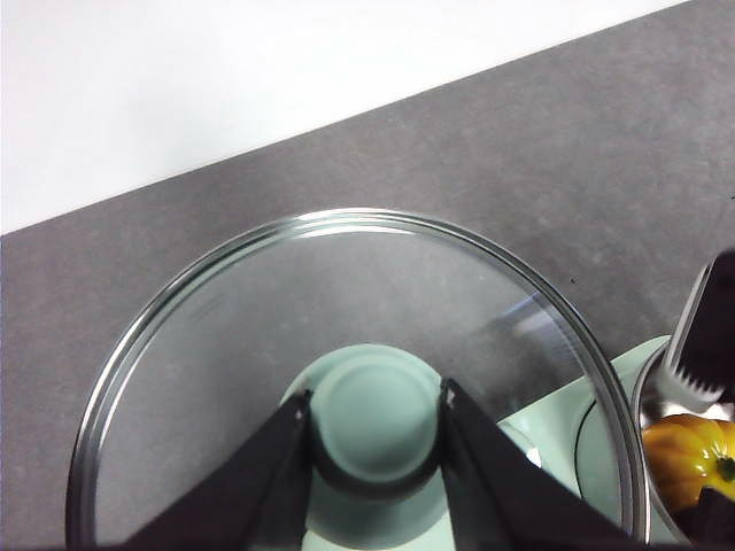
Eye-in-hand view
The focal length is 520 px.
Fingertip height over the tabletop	303mm
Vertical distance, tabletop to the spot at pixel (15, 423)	0mm
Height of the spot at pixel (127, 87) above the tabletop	119mm
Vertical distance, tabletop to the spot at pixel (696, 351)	148mm
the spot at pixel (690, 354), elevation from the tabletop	146mm
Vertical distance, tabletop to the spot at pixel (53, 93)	134mm
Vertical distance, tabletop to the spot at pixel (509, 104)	0mm
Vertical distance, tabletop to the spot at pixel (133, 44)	155mm
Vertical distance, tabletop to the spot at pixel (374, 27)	105mm
